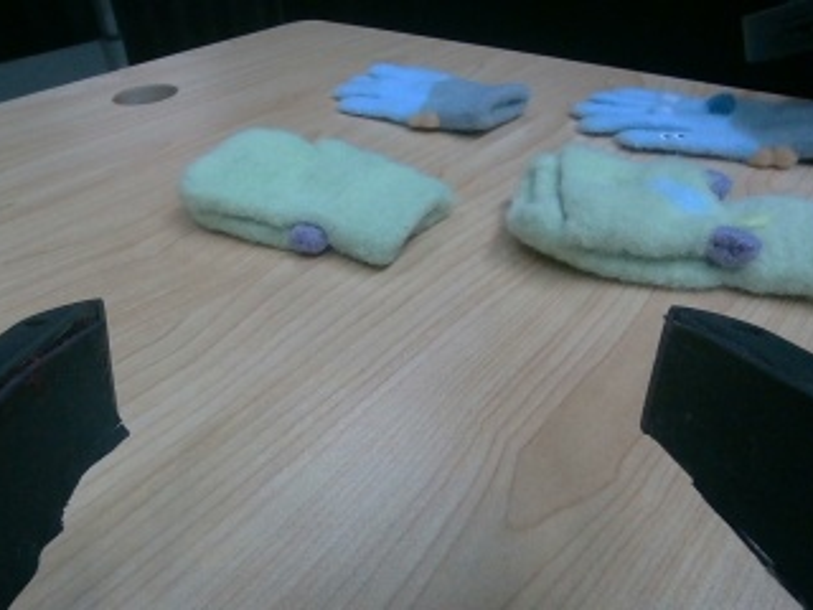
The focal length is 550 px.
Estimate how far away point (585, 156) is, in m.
0.236
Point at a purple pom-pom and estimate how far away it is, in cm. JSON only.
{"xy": [732, 247], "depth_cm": 19.1}
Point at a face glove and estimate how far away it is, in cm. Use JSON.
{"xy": [626, 217], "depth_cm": 19.9}
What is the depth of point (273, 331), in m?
0.197
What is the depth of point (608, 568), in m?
0.125
